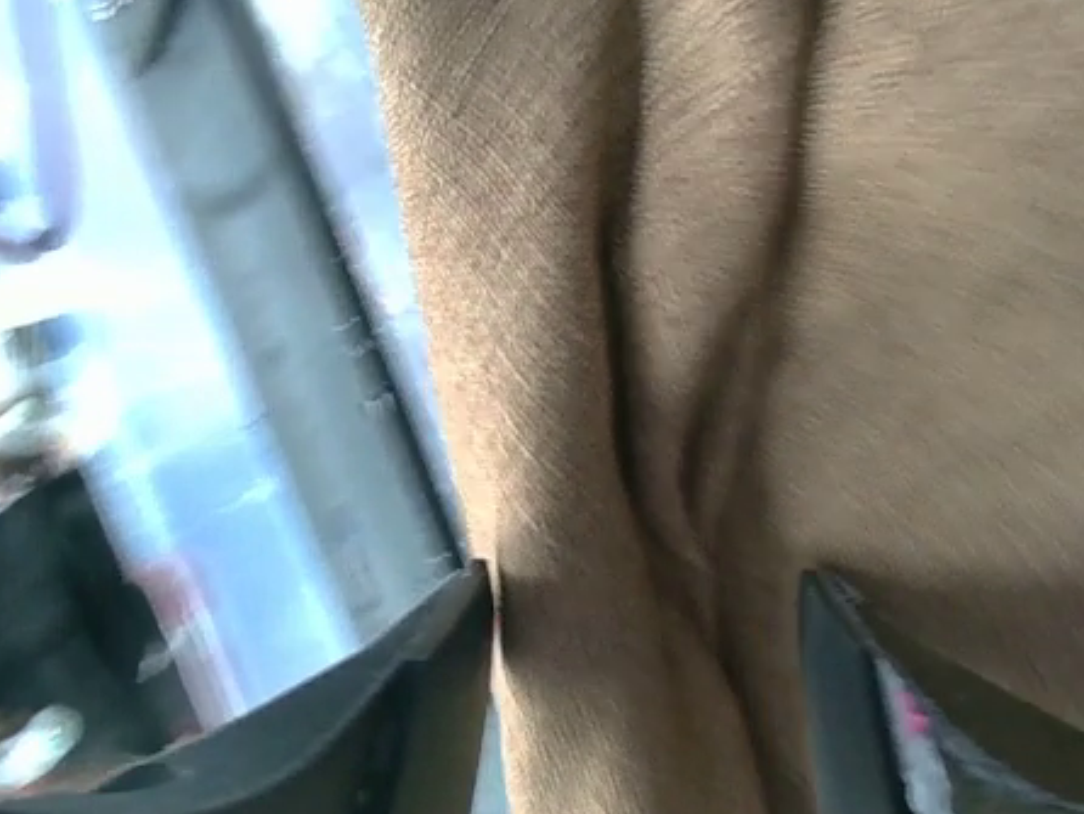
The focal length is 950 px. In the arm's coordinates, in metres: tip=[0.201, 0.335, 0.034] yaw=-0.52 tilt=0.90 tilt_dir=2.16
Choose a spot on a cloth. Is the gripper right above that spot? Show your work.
Cloth: pixel (885, 234)
Going straight down, the gripper lands at: (646, 593)
Gap right in the picture ≈ 0.019 m
Gap up in the picture ≈ 0.056 m
Picture right, in the arm's axes = (cos(yaw), sin(yaw)) = (cos(-0.52), sin(-0.52)) = (0.868, -0.497)
Picture up, in the arm's axes = (-sin(yaw), cos(yaw)) = (0.497, 0.868)
Move = gap right × picture right + gap up × picture up = 0.019 × (0.868, -0.497) + 0.056 × (0.497, 0.868) = (0.044, 0.039) m
Goal = tip + move = (0.201, 0.335) + (0.044, 0.039) = (0.245, 0.374) m
Distance to move = √(0.044² + 0.039²) = 0.059 m
Lined up (within 0.02 m)? 0.059 ≥ 0.02, so no
